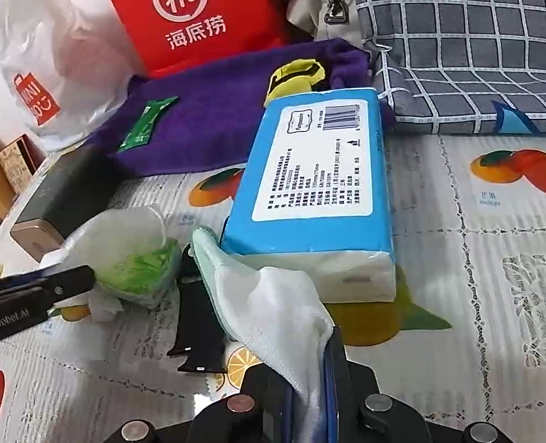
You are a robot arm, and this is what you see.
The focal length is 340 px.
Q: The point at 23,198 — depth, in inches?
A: Approx. 19.3in
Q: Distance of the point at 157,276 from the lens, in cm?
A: Approx. 23.0cm
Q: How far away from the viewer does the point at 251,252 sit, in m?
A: Approx. 0.171m
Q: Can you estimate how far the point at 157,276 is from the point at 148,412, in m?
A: Approx. 0.094m
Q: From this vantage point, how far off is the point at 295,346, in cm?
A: Approx. 9.9cm
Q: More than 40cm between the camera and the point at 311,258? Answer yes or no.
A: No
